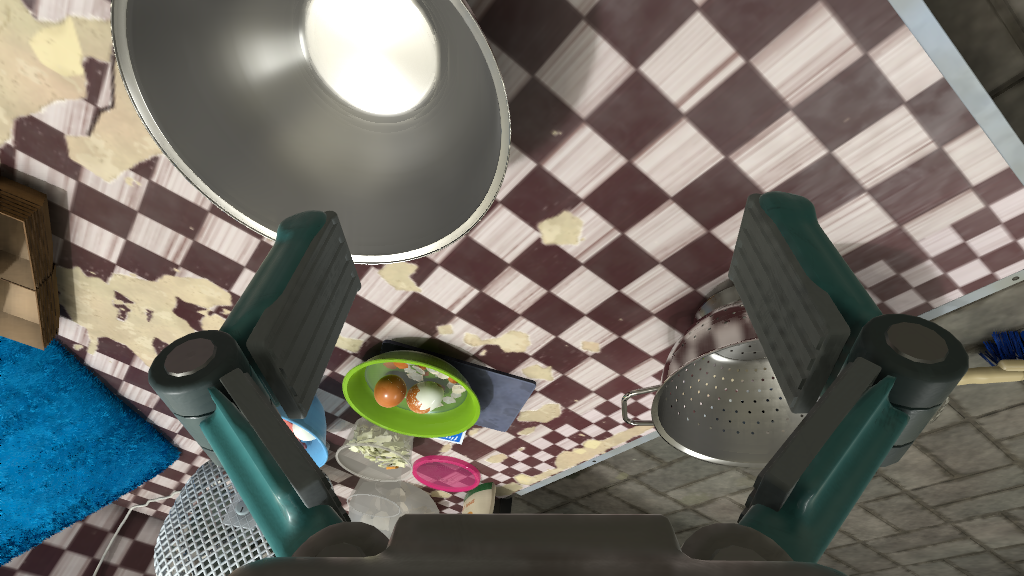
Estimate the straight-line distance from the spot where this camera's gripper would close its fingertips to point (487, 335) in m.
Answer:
0.573

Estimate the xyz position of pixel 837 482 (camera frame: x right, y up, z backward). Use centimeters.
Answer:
(4.7, -2.8, -7.8)

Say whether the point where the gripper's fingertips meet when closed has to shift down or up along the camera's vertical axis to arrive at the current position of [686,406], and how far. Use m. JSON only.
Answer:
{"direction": "down", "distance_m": 0.152}

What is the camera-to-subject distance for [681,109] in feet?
1.506

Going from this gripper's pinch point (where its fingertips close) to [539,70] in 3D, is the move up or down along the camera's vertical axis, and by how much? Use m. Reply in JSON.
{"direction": "up", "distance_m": 0.169}

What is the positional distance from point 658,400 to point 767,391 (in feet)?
0.599

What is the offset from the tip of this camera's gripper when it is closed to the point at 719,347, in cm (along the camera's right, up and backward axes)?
(18.3, -6.6, -35.7)

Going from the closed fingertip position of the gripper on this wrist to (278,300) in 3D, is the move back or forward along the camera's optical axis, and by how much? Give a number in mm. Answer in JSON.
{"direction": "back", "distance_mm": 29}

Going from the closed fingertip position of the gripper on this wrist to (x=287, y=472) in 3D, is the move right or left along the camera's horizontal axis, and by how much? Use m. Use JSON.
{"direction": "left", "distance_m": 0.039}

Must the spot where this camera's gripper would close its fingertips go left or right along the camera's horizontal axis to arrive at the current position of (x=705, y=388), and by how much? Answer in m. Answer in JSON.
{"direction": "right", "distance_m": 0.228}

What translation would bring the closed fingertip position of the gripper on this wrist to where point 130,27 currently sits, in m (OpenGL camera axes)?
(-0.245, 0.151, -0.202)

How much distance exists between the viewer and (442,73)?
45.2 centimetres

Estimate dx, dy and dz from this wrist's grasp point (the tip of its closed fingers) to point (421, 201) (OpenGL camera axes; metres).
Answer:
(-0.086, 0.064, -0.336)

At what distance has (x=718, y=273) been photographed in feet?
1.918

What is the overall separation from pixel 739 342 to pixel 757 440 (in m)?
0.226

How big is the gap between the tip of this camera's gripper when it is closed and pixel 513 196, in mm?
414

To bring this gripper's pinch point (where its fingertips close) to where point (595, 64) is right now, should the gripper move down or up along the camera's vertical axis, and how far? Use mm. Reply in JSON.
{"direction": "up", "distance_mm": 170}

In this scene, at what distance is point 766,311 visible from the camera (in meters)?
0.115

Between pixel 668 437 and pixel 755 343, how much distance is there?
152 mm

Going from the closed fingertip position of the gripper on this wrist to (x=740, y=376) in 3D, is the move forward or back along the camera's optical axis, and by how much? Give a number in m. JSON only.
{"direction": "forward", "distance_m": 0.521}
